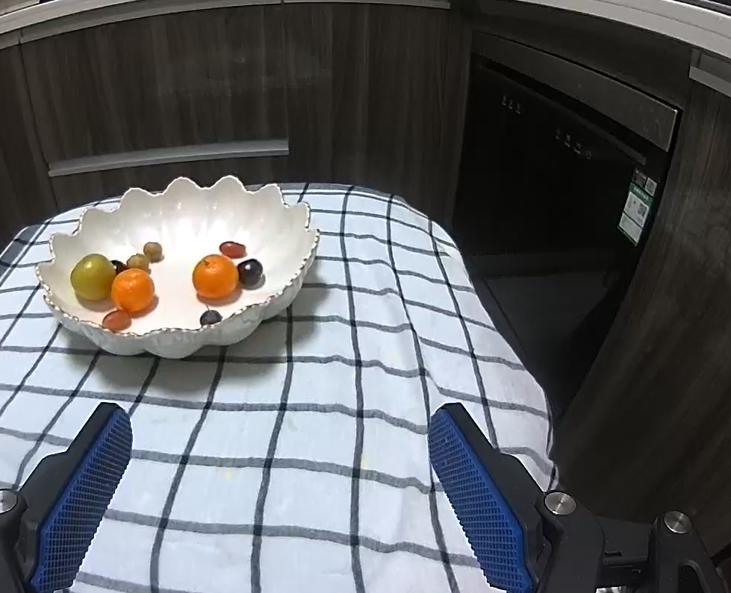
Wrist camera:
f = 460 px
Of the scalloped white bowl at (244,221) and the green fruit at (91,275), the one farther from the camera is the scalloped white bowl.
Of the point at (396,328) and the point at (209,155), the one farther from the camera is the point at (209,155).
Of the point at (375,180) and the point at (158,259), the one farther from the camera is the point at (375,180).
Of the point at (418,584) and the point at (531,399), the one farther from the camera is the point at (531,399).
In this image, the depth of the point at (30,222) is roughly 36.9 inches.
